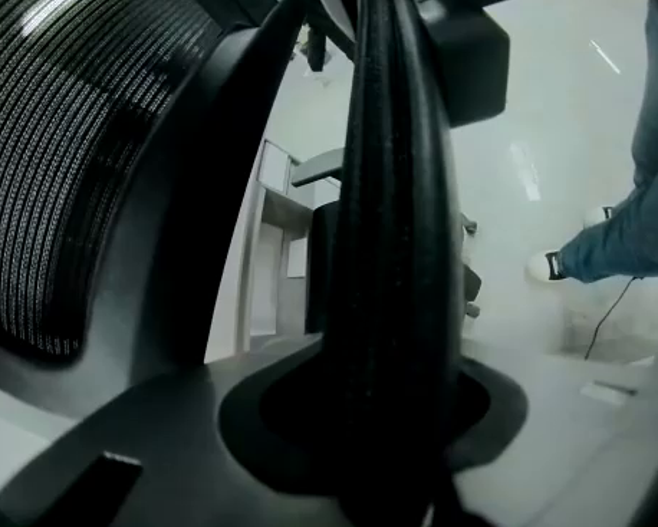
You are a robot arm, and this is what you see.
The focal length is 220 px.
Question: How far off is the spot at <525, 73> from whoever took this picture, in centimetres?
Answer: 66.6 cm

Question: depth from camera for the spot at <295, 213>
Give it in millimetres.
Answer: 1053 mm

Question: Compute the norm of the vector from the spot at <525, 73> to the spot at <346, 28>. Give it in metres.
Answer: 1.543 m

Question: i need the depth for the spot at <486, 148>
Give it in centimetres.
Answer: 83.7 cm

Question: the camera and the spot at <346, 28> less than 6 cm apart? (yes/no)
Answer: no

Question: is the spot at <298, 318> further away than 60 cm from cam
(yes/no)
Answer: yes

